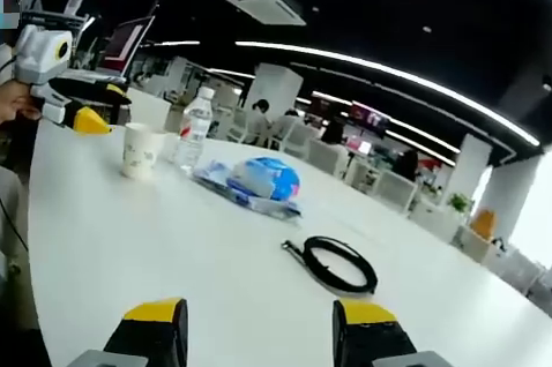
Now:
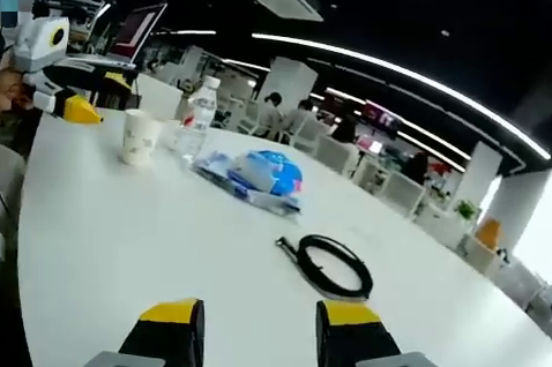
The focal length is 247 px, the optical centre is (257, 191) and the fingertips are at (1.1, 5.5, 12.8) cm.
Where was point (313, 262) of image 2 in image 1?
[319, 262]
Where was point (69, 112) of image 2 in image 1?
[79, 123]
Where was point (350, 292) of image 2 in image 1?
[357, 288]
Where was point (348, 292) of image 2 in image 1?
[355, 288]
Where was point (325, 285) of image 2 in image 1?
[333, 283]
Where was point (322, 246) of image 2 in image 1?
[326, 246]
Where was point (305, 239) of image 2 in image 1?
[309, 241]
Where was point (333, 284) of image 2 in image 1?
[340, 281]
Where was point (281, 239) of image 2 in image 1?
[286, 242]
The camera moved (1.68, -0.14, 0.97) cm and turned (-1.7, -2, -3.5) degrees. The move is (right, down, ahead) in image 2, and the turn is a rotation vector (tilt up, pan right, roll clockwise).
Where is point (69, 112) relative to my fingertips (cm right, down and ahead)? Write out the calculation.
Match in image 1: (79, 123)
Lens distortion: too large to triangulate
Estimated depth: about 19.5 cm
Right of the camera: about -20.0 cm
Down from the camera: about -8.4 cm
Offset = (right, down, depth) - fingertips = (-20.0, -8.4, 19.5) - (1.1, 5.5, 12.8) = (-21.1, -13.9, 6.7) cm
If I closed now, would that point be between the fingertips? no
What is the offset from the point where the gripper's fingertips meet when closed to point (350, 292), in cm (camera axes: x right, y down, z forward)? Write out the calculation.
Match in image 1: (357, 288)
Lens distortion: too large to triangulate
Estimated depth: about 27.2 cm
Right of the camera: about 11.5 cm
Down from the camera: about 12.5 cm
Offset = (right, down, depth) - fingertips = (11.5, 12.5, 27.2) - (1.1, 5.5, 12.8) = (10.4, 7.0, 14.4) cm
If I closed now, would that point be between the fingertips? no
